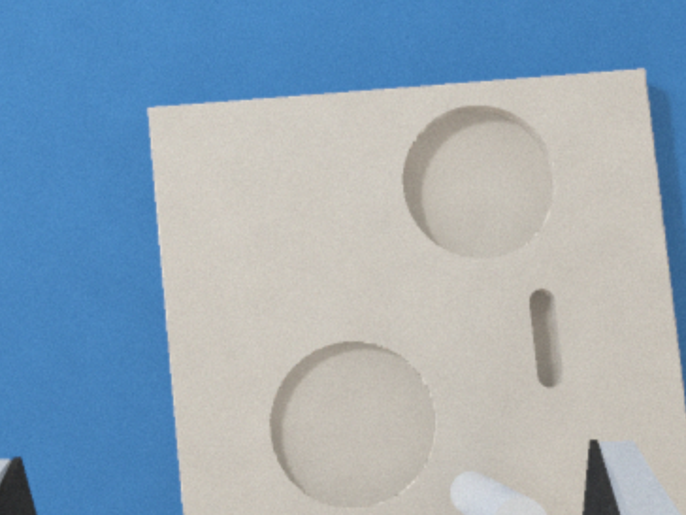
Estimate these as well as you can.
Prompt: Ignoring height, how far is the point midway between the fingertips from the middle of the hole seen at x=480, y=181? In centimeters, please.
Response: 8

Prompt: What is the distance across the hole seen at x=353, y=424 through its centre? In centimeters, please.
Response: 4

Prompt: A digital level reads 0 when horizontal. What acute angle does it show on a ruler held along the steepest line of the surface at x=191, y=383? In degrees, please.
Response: 0

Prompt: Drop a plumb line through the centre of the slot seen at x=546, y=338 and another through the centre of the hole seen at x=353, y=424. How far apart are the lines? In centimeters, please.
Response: 5

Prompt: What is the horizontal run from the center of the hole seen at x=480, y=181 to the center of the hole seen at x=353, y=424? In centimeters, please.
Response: 7

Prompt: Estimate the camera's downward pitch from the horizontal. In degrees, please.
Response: 82

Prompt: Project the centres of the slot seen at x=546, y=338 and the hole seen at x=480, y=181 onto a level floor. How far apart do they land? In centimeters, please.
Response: 4

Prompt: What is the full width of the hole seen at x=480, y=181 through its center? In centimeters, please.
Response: 4

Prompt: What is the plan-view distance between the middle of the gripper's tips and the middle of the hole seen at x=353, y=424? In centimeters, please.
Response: 1

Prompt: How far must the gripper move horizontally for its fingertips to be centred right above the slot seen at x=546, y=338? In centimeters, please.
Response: 6

